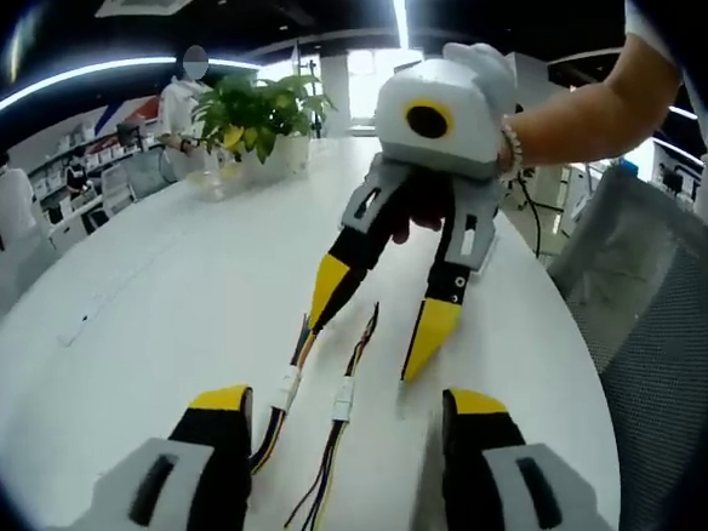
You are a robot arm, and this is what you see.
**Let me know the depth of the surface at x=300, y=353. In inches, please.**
6.9 inches

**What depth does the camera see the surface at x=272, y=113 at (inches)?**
20.9 inches

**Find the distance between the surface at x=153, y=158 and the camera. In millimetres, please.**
1755 millimetres

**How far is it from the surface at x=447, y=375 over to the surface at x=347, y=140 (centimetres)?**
151.5 centimetres

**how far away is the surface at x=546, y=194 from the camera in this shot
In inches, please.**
107.0 inches

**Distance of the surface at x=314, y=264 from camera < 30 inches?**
Yes

